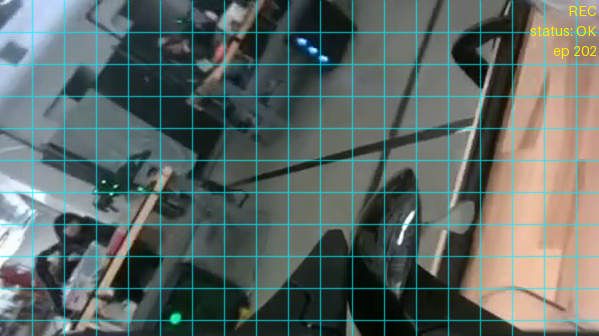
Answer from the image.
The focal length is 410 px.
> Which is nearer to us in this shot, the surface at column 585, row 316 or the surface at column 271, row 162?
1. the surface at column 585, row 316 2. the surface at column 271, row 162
1
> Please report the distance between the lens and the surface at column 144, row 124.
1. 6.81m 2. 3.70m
2
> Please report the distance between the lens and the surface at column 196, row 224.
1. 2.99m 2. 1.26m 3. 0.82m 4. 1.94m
1
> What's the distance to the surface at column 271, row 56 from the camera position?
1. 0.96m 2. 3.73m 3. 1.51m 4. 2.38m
2
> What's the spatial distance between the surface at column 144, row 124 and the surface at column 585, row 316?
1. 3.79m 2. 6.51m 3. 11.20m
1
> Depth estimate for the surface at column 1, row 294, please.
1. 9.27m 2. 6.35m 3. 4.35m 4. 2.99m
4
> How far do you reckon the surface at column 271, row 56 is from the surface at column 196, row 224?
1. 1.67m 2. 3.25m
1
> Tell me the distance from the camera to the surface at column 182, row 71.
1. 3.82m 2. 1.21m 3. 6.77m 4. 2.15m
1
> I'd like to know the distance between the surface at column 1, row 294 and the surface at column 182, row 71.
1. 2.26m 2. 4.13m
1
